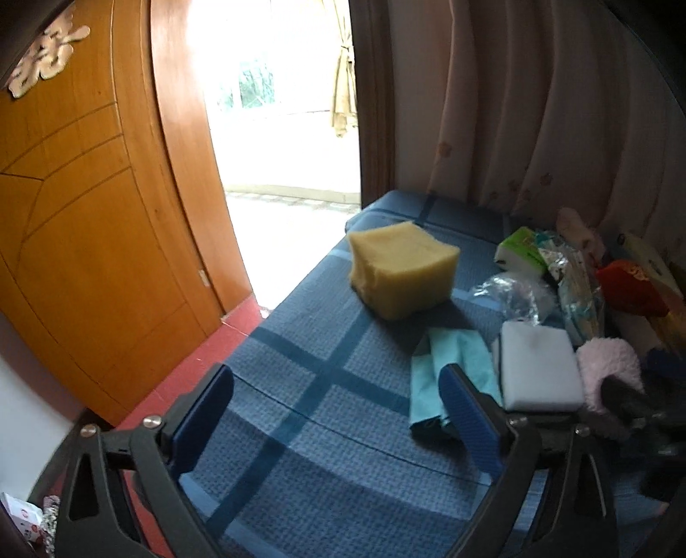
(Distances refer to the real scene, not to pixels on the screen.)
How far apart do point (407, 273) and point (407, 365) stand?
0.179 feet

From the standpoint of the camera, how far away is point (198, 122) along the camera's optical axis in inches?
28.60

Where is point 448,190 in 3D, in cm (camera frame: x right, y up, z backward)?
(15.1, 14.1, -31.3)

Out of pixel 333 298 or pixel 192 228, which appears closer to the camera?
pixel 333 298

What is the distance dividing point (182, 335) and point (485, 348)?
3.769 feet

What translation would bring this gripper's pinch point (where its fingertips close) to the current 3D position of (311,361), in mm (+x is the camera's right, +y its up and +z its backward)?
(-15, -5, -20)

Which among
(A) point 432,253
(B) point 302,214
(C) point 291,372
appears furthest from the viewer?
(B) point 302,214

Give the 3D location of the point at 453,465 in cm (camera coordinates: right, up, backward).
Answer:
(5.6, -8.2, -9.7)

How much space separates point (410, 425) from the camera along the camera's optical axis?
113 mm

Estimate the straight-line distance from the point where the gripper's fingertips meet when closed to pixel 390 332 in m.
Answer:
0.049

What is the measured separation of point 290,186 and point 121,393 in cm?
227.9

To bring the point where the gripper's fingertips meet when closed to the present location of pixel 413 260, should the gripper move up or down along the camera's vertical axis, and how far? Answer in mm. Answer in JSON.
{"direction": "up", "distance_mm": 56}

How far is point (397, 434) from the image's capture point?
114 mm

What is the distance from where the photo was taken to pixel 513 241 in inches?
7.84

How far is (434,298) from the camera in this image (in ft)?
0.566

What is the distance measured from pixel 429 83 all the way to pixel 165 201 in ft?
2.899

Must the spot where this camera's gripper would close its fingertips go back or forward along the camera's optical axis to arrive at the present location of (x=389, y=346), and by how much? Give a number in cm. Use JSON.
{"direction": "forward", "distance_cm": 2.6}

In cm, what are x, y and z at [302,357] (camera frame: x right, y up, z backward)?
(-2.0, -3.8, -15.2)

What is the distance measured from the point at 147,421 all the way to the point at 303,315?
12.6 centimetres

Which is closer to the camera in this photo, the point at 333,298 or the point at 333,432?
the point at 333,432

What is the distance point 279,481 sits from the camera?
0.097 m

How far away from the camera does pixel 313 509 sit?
0.086 meters

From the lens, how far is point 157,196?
0.704 m

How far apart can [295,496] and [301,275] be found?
4.694ft

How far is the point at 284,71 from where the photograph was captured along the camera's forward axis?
1749 millimetres

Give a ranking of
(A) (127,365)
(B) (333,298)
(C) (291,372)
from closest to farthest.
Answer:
1. (C) (291,372)
2. (B) (333,298)
3. (A) (127,365)

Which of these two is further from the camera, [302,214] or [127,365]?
[302,214]
